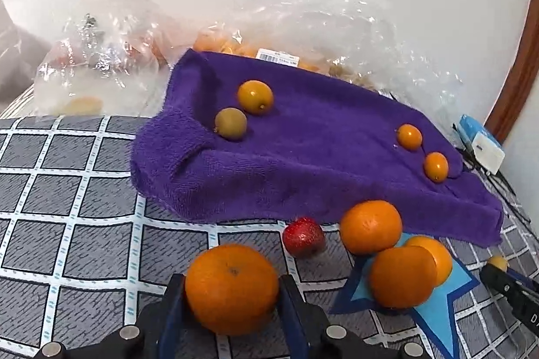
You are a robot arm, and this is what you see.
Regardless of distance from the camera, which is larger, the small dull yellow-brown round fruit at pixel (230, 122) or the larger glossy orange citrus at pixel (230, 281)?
the larger glossy orange citrus
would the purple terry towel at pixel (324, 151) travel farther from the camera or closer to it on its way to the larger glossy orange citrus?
closer
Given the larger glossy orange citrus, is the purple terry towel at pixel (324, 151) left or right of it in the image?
right
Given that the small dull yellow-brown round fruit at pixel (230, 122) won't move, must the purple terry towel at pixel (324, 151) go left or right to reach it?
left
